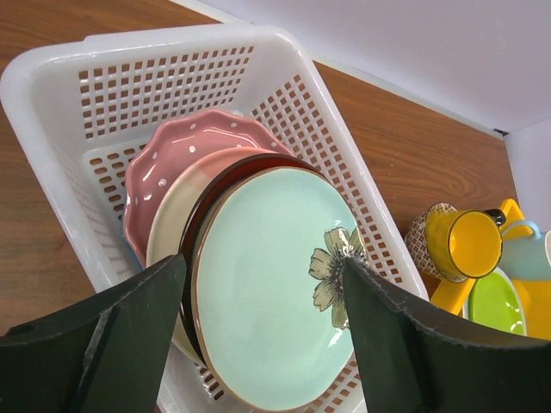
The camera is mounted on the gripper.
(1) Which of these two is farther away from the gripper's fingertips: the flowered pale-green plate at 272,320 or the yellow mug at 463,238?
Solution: The yellow mug
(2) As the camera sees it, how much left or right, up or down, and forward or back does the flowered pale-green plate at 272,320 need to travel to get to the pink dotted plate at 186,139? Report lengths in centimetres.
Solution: 8.2 centimeters left, 16.0 centimeters up, 2.9 centimeters forward
